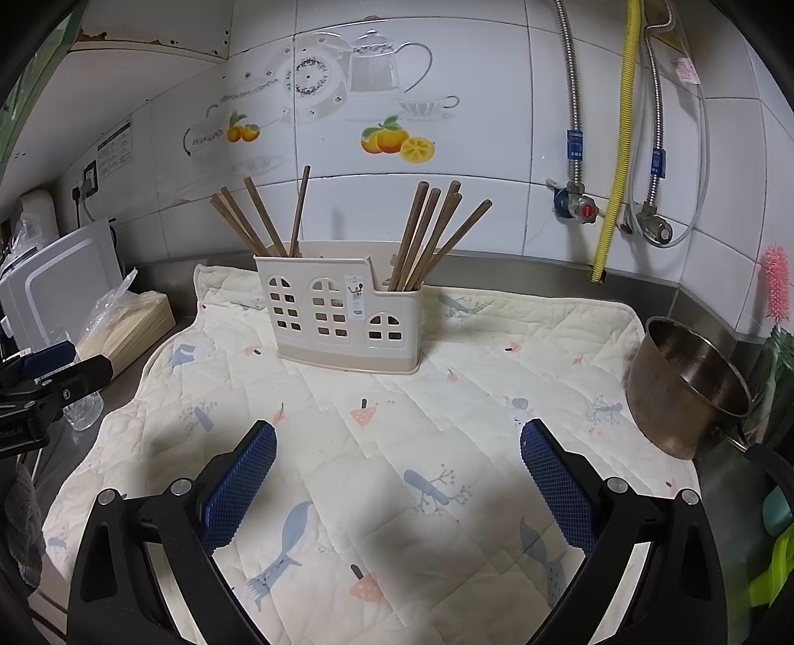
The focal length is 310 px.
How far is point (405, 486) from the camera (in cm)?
23.7
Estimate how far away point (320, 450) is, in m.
0.27
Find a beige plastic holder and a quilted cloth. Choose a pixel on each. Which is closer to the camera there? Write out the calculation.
Beige plastic holder: at (335, 314), depth ≈ 33.5 cm
Quilted cloth: at (398, 518), depth ≈ 21.2 cm
Compare the depths: 21.2 < 33.5
Answer: quilted cloth
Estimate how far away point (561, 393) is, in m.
0.33
